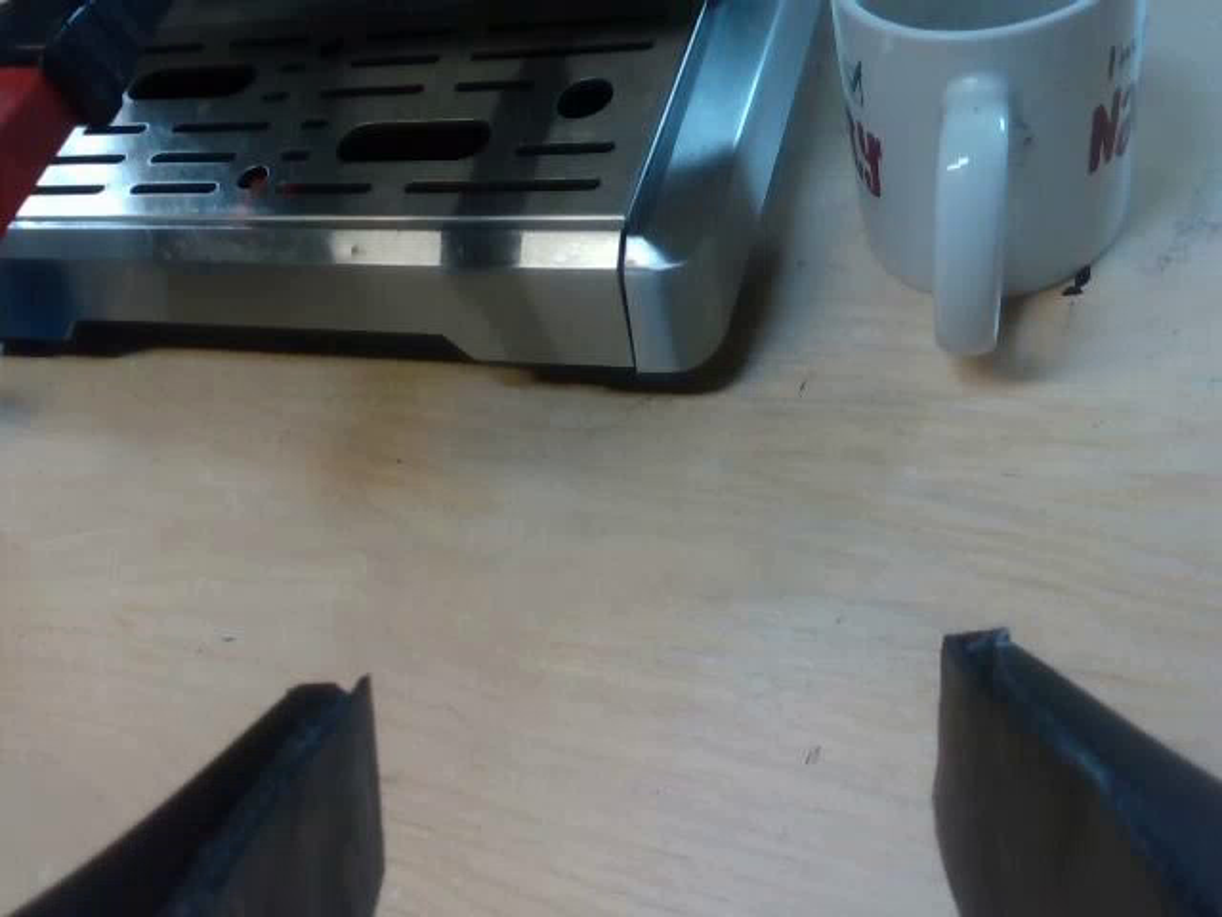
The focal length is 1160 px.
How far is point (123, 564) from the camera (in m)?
0.39
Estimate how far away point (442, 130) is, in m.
0.39
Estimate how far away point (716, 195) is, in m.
0.34
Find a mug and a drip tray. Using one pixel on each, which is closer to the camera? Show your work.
Mug: at (984, 132), depth ≈ 28.1 cm
Drip tray: at (384, 174), depth ≈ 37.7 cm
Comparison: 28.1 < 37.7
Answer: mug
